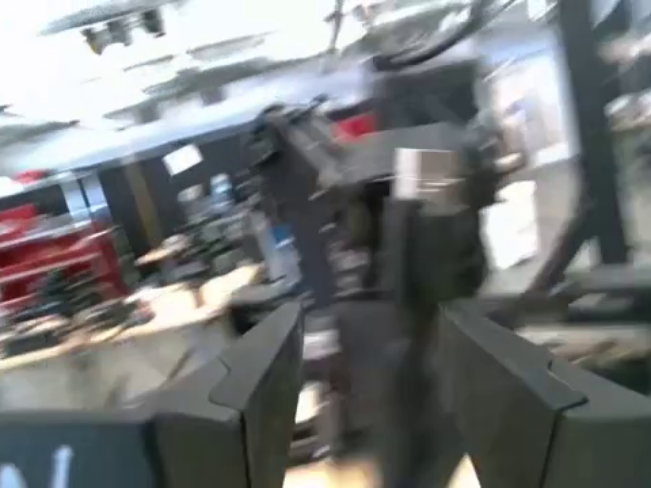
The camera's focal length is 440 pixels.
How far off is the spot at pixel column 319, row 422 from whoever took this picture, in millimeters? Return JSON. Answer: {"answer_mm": 605}
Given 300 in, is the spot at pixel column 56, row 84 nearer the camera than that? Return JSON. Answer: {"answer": true}
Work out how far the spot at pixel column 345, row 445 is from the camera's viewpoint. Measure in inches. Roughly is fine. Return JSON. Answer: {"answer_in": 22}
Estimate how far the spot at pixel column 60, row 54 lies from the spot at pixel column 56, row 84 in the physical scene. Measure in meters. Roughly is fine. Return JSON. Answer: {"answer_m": 0.32}
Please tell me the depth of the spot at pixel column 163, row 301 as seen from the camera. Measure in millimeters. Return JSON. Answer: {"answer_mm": 1998}
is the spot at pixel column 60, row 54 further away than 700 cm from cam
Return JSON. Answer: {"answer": false}
